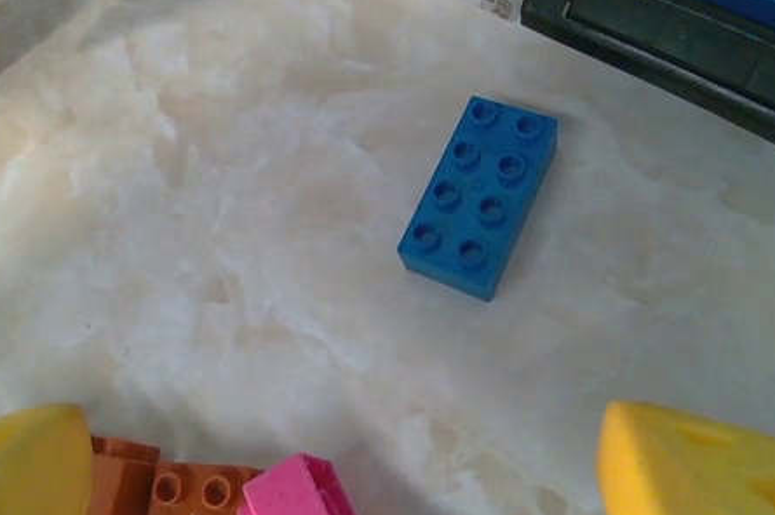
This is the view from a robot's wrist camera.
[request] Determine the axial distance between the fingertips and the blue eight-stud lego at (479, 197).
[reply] 13.0 cm.
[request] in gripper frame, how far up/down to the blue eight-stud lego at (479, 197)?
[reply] Down 3.0 cm.
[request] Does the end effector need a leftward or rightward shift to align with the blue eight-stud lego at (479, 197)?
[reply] Right.
